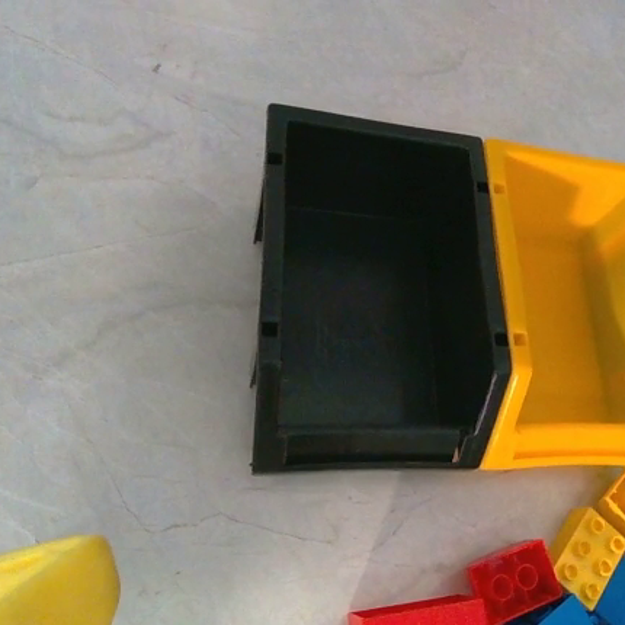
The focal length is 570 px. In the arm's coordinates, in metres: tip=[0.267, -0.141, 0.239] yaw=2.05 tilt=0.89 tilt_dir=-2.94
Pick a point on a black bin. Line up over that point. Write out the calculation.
Black bin: at (362, 305)
Where the gripper would land: (258, 579)
Gap right in the image ≈ 0.048 m
Gap up in the image ≈ 0.156 m
Image right, in the arm's axes = (cos(yaw), sin(yaw)) = (cos(2.05), sin(2.05)) = (-0.461, 0.887)
Image up, in the arm's axes = (-sin(yaw), cos(yaw)) = (-0.887, -0.461)
Move = gap right * image right + gap up * image up = 0.048 * (-0.461, 0.887) + 0.156 * (-0.887, -0.461) = (-0.161, -0.029) m
New position = tip + move = (0.267, -0.141) + (-0.161, -0.029) = (0.106, -0.170) m
Distance to move = sqrt((-0.161)^2 + (-0.029)^2) = 0.164 m
Lined up to begin with (within 0.02 m)? 0.164 >= 0.02, so no
